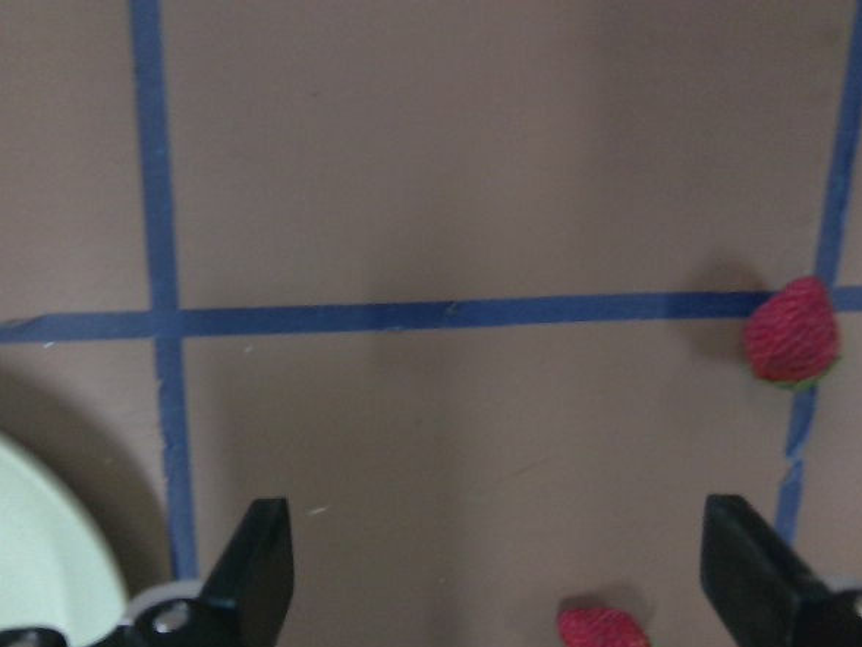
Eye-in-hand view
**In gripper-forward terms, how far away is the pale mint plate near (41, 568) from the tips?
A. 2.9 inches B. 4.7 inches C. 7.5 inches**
A.

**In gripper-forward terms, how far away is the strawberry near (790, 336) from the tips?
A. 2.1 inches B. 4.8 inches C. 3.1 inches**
C.

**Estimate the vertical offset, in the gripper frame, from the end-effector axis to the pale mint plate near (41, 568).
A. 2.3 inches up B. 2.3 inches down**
B.

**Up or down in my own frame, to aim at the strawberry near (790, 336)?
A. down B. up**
B.

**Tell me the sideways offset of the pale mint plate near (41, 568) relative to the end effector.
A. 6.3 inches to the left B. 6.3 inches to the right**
A.

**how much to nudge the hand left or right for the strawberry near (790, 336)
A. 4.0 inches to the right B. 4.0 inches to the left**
A.

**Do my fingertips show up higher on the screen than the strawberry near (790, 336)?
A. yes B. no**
B.

